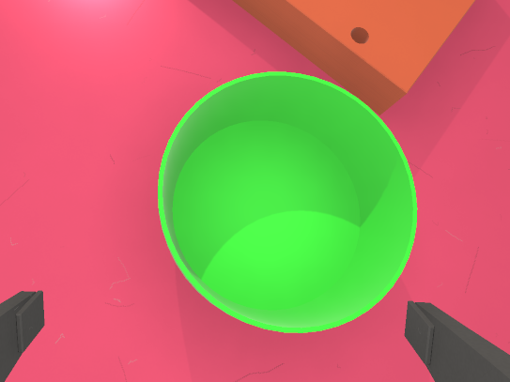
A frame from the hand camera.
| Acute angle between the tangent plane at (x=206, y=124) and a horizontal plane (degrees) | 80 |
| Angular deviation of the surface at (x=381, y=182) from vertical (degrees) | 7 |
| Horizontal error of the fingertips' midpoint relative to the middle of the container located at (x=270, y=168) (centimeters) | 5.5 |
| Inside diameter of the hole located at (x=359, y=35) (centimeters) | 1.0 |
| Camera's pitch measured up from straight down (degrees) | 18 |
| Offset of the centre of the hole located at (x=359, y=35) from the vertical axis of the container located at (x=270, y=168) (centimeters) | 9.9 |
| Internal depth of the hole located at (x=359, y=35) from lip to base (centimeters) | 1.1 |
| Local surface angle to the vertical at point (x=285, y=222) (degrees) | 90 |
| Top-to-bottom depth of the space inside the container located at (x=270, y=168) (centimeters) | 3.9 |
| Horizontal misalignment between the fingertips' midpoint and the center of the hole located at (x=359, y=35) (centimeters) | 15.3 |
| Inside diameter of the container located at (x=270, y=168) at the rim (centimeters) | 10.3 |
